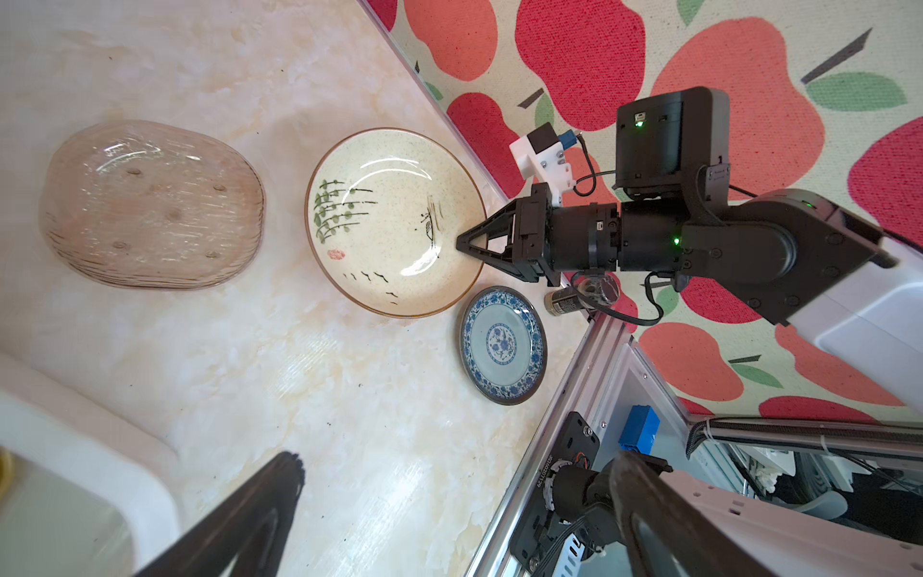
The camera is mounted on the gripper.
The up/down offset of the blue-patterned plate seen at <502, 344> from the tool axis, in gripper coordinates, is 19.1 centimetres down.
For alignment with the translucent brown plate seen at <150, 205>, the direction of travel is left.
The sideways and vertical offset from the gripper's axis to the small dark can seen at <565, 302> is 17.5 centimetres to the right and 15.8 centimetres down.
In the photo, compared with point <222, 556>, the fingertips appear higher.
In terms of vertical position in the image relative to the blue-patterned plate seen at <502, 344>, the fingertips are further down.
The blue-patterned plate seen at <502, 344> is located 37.3 centimetres from the end effector's fingertips.
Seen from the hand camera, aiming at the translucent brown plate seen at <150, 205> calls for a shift up.
